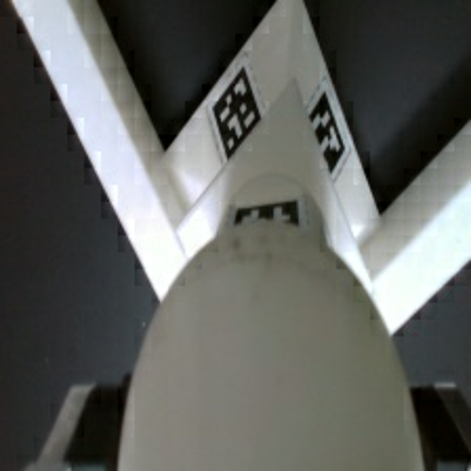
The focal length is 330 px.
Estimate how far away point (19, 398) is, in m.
0.229
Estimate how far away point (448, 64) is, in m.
0.170
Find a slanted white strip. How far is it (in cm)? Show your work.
Position in the image: (74, 41)
Edge pixels: (87, 149), (147, 119)
Size in the image = √((147 − 87)² + (149 − 119)²) = 67 px
Real size ≈ 3.2 cm
Depth = focal length × real size / size in the image = 330 × 3.2 / 67 = 15.8 cm
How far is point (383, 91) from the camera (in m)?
0.175
